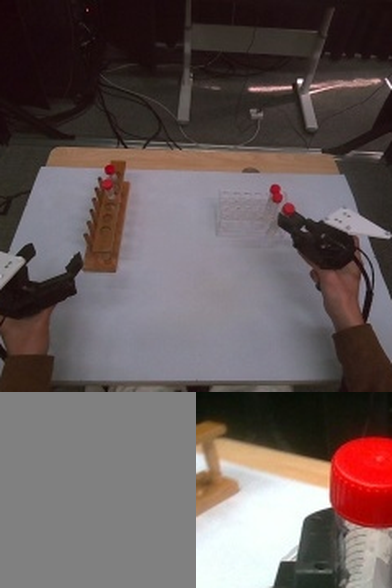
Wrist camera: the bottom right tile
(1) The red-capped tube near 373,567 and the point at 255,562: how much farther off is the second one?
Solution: By about 28.3 cm.
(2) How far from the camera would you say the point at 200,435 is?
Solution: About 45.1 cm from the camera.
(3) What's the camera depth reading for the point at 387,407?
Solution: It's about 157.9 cm away.
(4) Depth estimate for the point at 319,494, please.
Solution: The camera is 46.4 cm from the point at 319,494.
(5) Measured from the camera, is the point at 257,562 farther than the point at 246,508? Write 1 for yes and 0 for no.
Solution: 0
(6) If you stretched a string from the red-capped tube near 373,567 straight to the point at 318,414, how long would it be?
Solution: Estimated: 158.2 cm.
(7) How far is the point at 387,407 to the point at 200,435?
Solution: Straight line: 125.9 cm.
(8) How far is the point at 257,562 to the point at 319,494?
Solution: approx 13.3 cm
